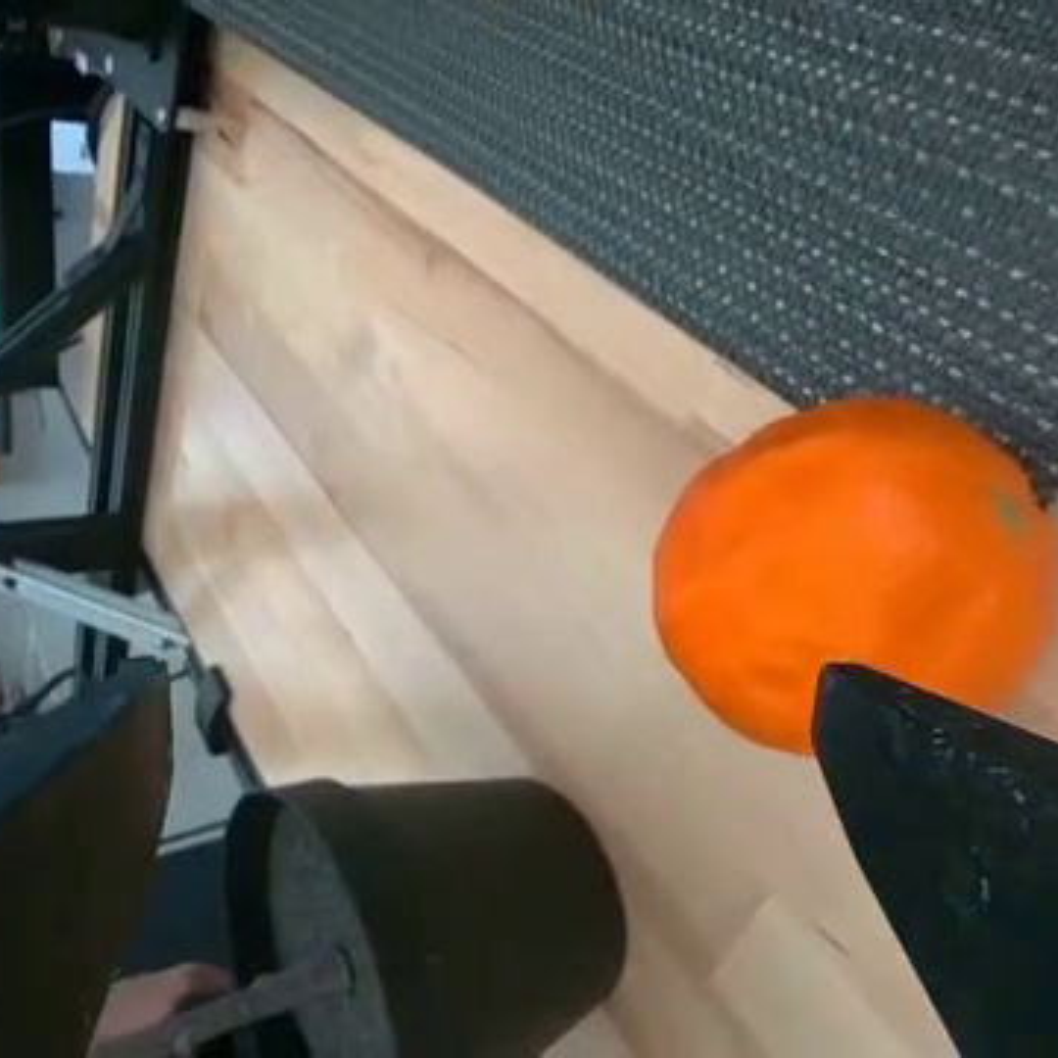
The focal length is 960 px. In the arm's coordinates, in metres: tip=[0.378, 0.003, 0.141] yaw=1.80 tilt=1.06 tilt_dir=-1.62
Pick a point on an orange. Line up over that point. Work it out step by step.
Orange: pixel (853, 574)
Going straight down, the gripper lands at: (1007, 609)
Error right in the image ≈ -0.016 m
Error up in the image ≈ 0.006 m
Image right, in the arm's axes = (cos(yaw), sin(yaw)) = (cos(1.80), sin(1.80)) = (-0.227, 0.974)
Image up, in the arm's axes = (-sin(yaw), cos(yaw)) = (-0.974, -0.227)
Move = error right × image right + error up × image up = -0.016 × (-0.227, 0.974) + 0.006 × (-0.974, -0.227) = (-0.002, -0.017) m
New position = tip + move = (0.378, 0.003) + (-0.002, -0.017) = (0.376, -0.014) m
Length of the move = √((-0.002)² + (-0.017)²) = 0.017 m
Lined up already (within 0.02 m)? 0.017 < 0.02, so yes
